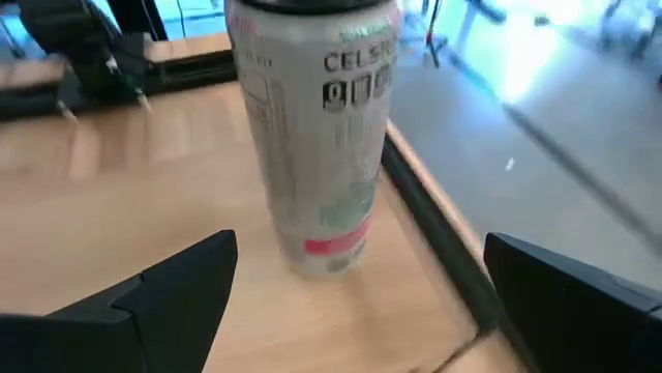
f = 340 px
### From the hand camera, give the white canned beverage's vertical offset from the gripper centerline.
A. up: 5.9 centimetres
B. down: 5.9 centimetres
A

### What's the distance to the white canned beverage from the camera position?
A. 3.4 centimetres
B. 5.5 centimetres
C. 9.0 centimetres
C

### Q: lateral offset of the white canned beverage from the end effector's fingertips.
left: 1.7 centimetres

